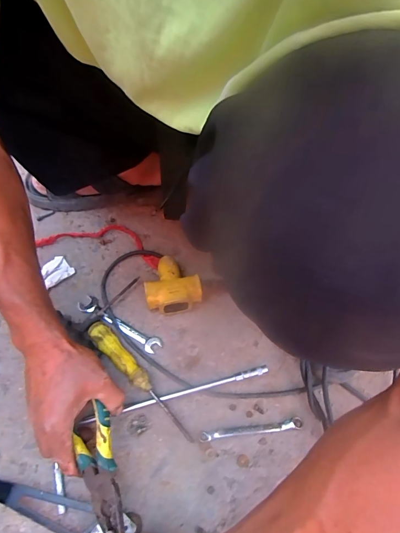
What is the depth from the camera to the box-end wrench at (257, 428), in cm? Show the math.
Edge pixels: (200, 437), (302, 422)
Real size across the line of sight ≈ 13.6 cm
Size in the image = √((302 - 200)² + (437 - 422)²) = 103 px
Focal length ≈ 320 px
Distance = focal length × real size / size in the image = 320 × 13.6 / 103 = 42.3 cm
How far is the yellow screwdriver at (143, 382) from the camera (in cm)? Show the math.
Edge pixels: (87, 328), (193, 440)
Real size across the line of sight ≈ 20.4 cm
Size in the image = √((193 - 87)² + (440 - 328)²) = 154 px
Distance = focal length × real size / size in the image = 320 × 20.4 / 154 = 42.4 cm
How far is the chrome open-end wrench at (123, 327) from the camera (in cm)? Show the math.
Edge pixels: (85, 298), (162, 346)
Real size across the line of sight ≈ 13.3 cm
Size in the image = √((162 - 85)² + (346 - 298)²) = 91 px
Distance = focal length × real size / size in the image = 320 × 13.3 / 91 = 46.8 cm
